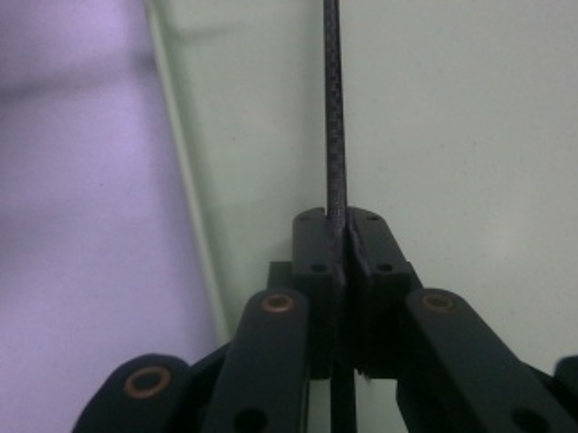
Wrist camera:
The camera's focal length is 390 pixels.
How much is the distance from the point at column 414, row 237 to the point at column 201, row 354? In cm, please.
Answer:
~7.2 centimeters
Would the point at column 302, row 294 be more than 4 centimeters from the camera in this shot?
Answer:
yep
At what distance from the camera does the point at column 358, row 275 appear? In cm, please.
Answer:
~8.0 centimeters
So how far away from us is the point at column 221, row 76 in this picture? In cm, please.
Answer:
~12.2 centimeters
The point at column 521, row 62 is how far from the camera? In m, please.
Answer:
~0.156 meters
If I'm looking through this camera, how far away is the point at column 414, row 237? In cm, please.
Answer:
~12.3 centimeters
